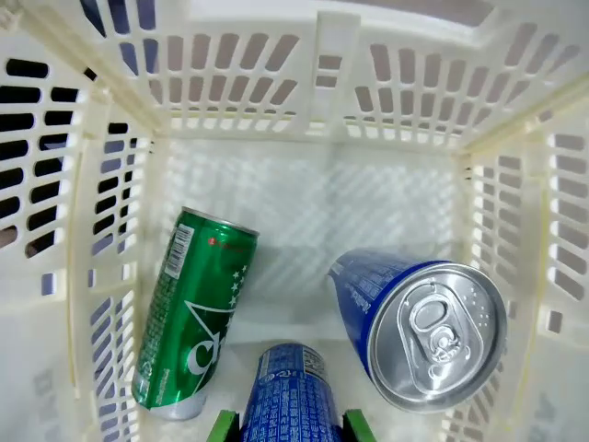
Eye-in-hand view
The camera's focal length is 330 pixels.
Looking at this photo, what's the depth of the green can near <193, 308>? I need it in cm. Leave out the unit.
17.1
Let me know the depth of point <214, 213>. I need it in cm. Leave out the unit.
22.8
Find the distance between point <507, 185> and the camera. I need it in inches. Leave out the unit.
6.4
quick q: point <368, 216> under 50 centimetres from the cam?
yes
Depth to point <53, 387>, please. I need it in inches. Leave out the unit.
4.5
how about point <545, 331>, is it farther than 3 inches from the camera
yes
